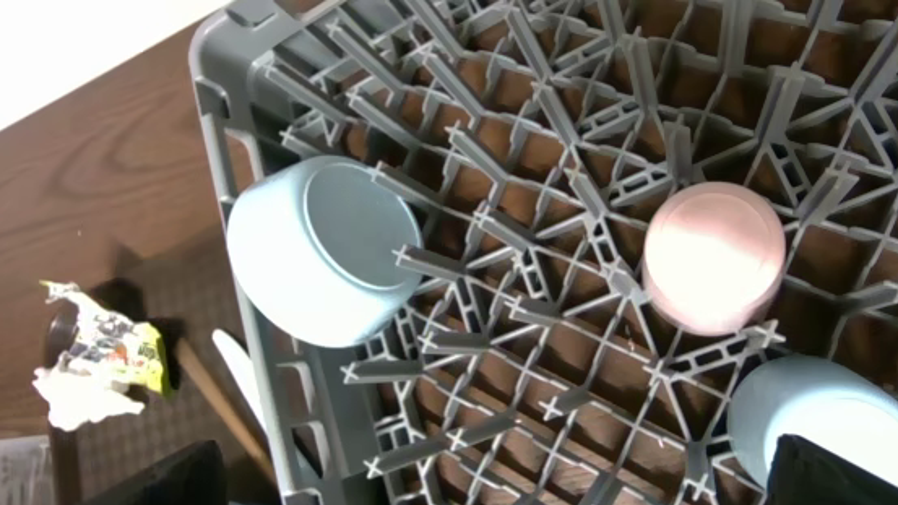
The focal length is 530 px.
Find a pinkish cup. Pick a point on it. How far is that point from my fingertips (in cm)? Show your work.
Where the fingertips would meet: at (500, 483), depth ≈ 9.5 cm
Pinkish cup: at (713, 244), depth ≈ 22.3 cm
Forward = object depth − fingertip depth = 22.3 − 9.5 = 12.8 cm
Right of the fingertips ≈ 9.0 cm
Down from the fingertips ≈ -5.4 cm
Distance = √(forward² + right² + down²) = √(12.8² + 9.0² + (-5.4)²) = 16.6 cm
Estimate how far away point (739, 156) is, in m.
0.315
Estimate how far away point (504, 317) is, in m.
0.359
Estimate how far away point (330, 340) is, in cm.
30.3
